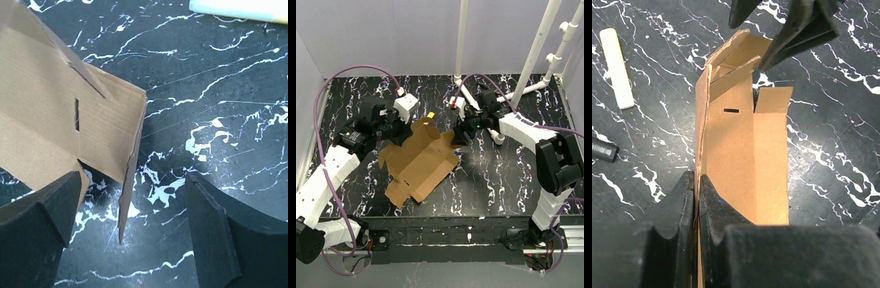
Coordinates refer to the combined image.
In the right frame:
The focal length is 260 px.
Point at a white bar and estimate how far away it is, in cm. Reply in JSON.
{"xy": [616, 67], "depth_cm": 37.1}
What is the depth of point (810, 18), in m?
0.214
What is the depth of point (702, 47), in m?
0.389
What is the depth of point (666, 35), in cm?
39.1
